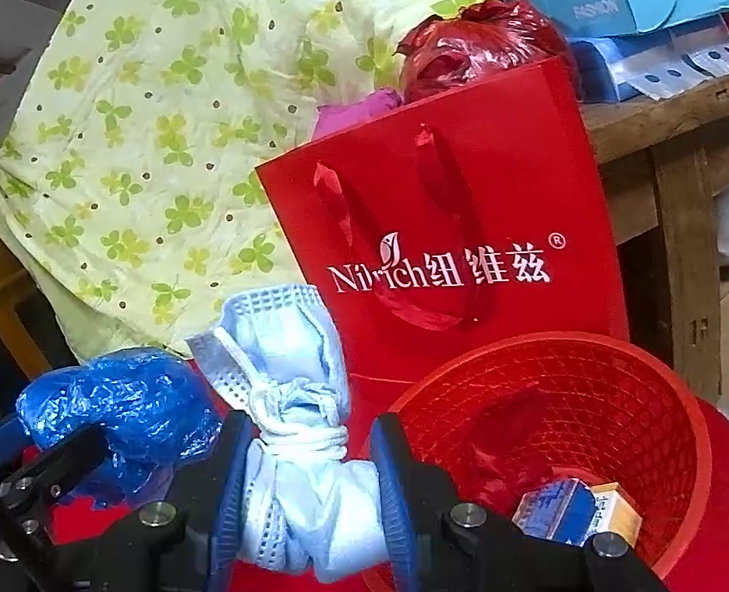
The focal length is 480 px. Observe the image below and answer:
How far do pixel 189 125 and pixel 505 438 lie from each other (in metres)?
1.06

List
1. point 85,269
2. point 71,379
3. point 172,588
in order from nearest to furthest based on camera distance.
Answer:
point 172,588
point 71,379
point 85,269

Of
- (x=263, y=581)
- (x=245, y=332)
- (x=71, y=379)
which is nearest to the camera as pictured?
(x=245, y=332)

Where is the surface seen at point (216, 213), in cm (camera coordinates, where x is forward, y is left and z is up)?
(116.2, 37.2, 20.9)

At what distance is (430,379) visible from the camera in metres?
0.37

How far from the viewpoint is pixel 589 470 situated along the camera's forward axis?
14.68 inches

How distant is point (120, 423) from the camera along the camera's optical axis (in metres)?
0.17

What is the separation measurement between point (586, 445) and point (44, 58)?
1.51 metres

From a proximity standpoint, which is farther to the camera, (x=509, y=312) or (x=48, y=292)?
(x=48, y=292)

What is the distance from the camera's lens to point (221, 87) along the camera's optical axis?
107.8 cm

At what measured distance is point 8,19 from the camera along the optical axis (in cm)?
232.8

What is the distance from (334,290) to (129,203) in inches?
33.61

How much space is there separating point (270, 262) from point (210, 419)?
953 mm

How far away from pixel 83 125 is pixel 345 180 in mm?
1036

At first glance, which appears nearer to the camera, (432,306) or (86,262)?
(432,306)

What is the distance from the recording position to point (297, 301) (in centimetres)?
13.2

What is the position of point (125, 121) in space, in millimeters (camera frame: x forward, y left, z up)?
(1086, 617, 465)

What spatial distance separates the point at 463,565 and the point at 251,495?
0.175ft

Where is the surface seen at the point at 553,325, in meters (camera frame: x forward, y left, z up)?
(0.396, -0.166, -0.025)

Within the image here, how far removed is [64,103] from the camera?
3.480 feet

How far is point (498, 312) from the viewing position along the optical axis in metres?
0.43

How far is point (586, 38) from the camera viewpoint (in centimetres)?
47.4

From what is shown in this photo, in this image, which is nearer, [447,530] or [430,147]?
[447,530]
